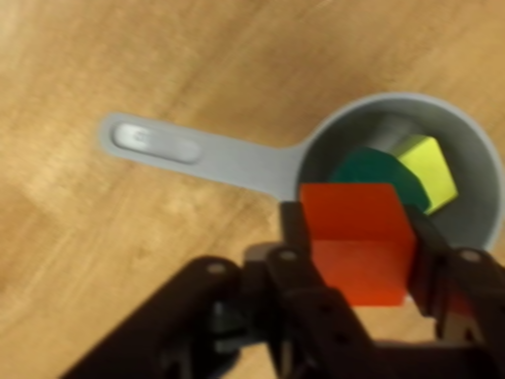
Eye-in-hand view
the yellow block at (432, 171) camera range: 21.5 cm
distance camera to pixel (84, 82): 25.9 cm
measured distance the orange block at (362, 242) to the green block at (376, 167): 6.7 cm
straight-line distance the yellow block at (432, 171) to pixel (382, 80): 5.8 cm
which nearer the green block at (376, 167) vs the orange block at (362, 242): The orange block
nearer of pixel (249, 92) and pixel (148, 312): Pixel (148, 312)
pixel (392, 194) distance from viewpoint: 16.5 cm
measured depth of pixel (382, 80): 24.5 cm
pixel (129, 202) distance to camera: 26.7 cm
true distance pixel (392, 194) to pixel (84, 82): 17.7 cm
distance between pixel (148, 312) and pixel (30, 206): 19.8 cm
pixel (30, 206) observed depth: 27.3 cm
